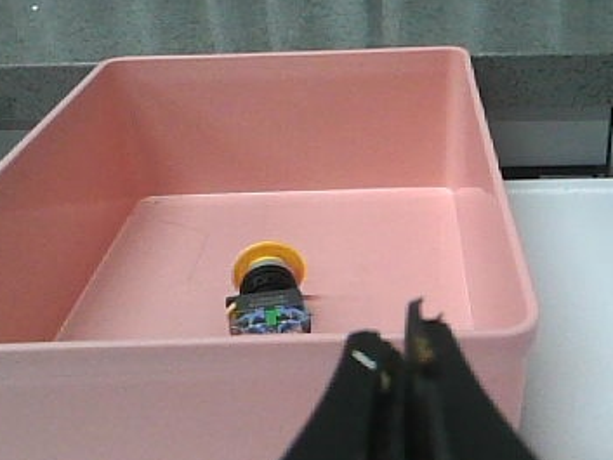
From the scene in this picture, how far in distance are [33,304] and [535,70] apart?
34.2 centimetres

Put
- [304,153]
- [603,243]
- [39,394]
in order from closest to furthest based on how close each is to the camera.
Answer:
[39,394], [603,243], [304,153]

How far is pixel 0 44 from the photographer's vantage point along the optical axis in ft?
2.084

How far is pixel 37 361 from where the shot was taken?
0.975 ft

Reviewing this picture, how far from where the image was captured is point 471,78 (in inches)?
19.51

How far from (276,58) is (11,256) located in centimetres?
21.1

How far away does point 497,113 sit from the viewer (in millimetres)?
582

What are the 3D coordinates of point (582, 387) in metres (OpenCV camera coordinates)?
(0.131, 0.075, 0.405)

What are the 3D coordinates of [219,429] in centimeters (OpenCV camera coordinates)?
(-3.0, 6.9, 30.9)

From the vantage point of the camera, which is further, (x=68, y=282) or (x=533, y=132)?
(x=533, y=132)

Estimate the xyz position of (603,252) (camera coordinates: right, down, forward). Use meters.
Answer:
(0.178, 0.014, 0.504)

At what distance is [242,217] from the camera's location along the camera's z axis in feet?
1.870

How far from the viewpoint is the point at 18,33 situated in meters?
0.655

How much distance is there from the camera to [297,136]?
576 millimetres

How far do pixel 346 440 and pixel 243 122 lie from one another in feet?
1.637

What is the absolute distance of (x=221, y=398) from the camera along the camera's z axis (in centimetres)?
30.1

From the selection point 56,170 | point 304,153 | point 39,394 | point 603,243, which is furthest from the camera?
point 304,153

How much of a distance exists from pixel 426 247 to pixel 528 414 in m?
0.152

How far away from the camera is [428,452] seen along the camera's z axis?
85 millimetres

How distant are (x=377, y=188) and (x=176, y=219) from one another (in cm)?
13.7

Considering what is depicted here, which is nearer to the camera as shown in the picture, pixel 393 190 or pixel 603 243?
pixel 603 243

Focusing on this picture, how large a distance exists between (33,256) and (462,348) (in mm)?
256
